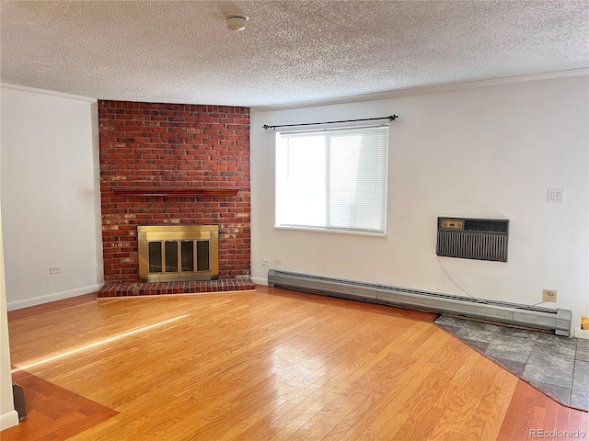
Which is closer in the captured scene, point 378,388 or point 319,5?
point 319,5

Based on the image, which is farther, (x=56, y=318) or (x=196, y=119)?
(x=196, y=119)

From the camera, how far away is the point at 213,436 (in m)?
2.17

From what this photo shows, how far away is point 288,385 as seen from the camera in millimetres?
2734

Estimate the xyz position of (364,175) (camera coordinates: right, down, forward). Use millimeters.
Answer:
(800, -507, 4746)

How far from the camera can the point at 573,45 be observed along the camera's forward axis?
114 inches

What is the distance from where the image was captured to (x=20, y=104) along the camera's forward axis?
4.30 m

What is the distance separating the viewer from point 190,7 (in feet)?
7.54

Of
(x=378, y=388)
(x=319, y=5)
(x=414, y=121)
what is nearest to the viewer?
(x=319, y=5)

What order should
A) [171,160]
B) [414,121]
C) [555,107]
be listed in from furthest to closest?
[171,160] → [414,121] → [555,107]

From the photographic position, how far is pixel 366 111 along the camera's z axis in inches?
183

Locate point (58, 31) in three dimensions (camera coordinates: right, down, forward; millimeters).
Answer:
(-1509, -1209, 2670)

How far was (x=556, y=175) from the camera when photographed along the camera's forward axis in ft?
12.1

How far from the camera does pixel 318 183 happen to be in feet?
16.7

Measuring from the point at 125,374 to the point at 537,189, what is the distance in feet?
12.2

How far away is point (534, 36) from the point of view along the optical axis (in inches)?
107

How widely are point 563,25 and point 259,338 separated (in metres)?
3.10

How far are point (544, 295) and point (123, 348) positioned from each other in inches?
145

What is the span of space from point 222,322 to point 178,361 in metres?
0.89

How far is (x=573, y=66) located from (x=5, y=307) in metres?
4.38

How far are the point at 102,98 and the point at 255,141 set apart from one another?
1865 mm

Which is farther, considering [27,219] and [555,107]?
[27,219]

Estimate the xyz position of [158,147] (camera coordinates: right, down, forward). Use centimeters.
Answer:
(-169, -91, 520)
